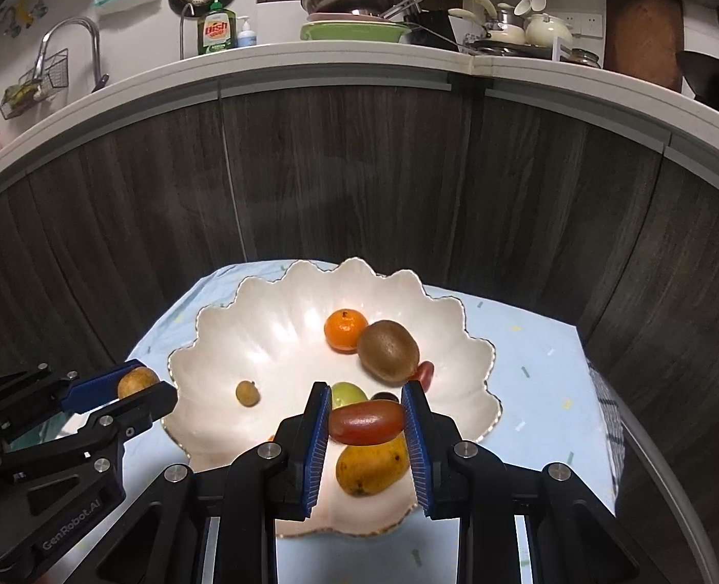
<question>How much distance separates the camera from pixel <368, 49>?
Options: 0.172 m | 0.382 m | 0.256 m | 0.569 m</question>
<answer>0.382 m</answer>
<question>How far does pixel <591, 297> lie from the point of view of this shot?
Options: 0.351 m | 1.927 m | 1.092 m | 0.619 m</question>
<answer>0.351 m</answer>
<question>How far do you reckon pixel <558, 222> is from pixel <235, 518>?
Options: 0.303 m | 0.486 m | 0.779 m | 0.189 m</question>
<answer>0.486 m</answer>
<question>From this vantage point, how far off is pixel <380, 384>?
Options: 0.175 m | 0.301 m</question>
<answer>0.301 m</answer>
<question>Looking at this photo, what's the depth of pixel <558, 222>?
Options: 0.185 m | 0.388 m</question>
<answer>0.388 m</answer>
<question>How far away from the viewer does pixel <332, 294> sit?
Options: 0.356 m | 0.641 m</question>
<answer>0.356 m</answer>
